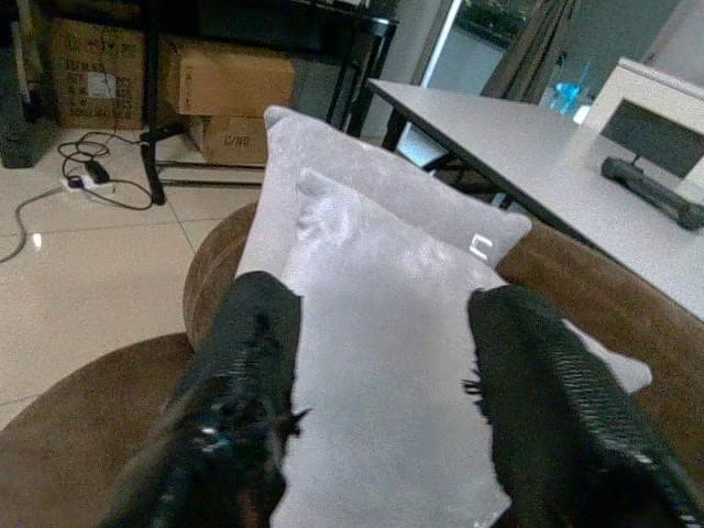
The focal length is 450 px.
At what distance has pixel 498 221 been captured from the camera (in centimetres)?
44.6

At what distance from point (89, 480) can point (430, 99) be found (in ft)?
2.78

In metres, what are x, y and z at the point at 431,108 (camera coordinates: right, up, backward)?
(0.158, 0.297, -0.868)

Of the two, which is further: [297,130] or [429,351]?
[297,130]

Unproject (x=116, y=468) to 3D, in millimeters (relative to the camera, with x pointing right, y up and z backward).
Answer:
(-264, -234, -501)

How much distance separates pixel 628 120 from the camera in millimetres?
1115

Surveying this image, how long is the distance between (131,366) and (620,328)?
0.62 metres

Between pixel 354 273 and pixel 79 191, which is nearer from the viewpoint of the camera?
pixel 354 273

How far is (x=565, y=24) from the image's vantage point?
4.872ft

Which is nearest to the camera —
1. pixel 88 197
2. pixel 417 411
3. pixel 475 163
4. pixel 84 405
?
pixel 417 411

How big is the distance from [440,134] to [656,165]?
2.124 ft

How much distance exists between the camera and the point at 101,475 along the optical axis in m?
0.49

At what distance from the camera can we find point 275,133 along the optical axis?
1.471 feet

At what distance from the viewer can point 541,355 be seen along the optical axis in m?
0.07

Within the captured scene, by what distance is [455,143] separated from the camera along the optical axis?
73.9 centimetres

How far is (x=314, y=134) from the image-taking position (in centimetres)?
44.2

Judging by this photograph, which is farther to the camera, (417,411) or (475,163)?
(475,163)

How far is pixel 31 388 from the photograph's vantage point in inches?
36.88

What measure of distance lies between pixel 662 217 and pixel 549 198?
0.26 metres

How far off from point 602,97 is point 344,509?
4.073ft

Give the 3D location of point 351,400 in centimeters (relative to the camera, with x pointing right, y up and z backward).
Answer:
(0.1, -9.4, -29.9)

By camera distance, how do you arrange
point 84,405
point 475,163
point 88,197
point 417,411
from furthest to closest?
point 88,197 > point 475,163 > point 84,405 > point 417,411

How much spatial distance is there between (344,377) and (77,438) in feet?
1.34
